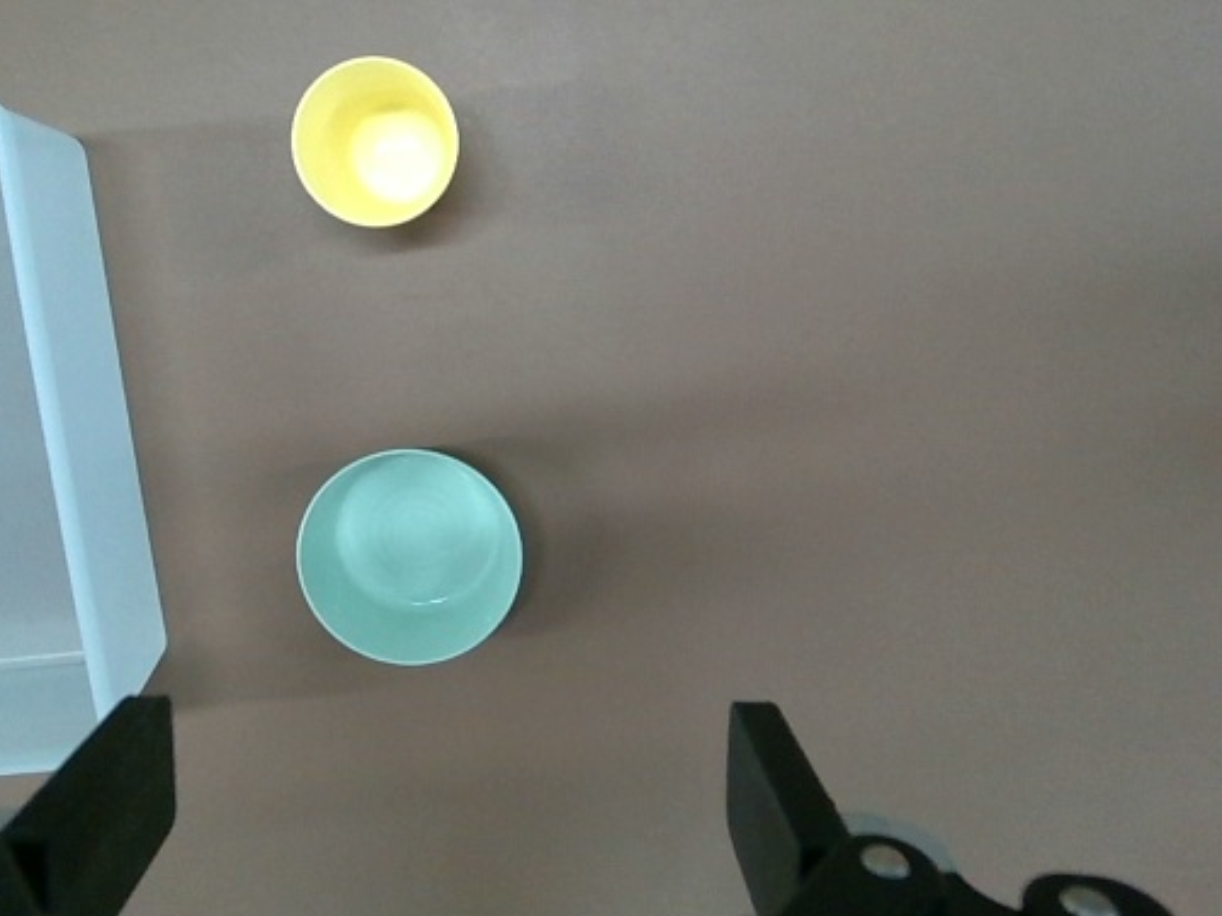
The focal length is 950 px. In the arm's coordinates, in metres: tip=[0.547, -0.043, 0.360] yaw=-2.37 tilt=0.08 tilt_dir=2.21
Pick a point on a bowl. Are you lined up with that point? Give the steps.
Bowl: pixel (406, 538)
Where the gripper would land: (503, 362)
Error right in the picture ≈ -0.057 m
Error up in the picture ≈ -0.098 m
Picture right, in the arm's axes = (cos(yaw), sin(yaw)) = (cos(-2.37), sin(-2.37)) = (-0.717, -0.697)
Picture up, in the arm's axes = (-sin(yaw), cos(yaw)) = (0.697, -0.717)
Move = error right · picture right + error up · picture up = -0.057 · (-0.717, -0.697) + (-0.098) · (0.697, -0.717) = (-0.027, 0.110) m
Target = tip + move = (0.547, -0.043) + (-0.027, 0.110) = (0.520, 0.067) m
Length of the move = √((-0.027)² + 0.110²) = 0.113 m
Lined up (within 0.02 m)? 0.113 ≥ 0.02, so no
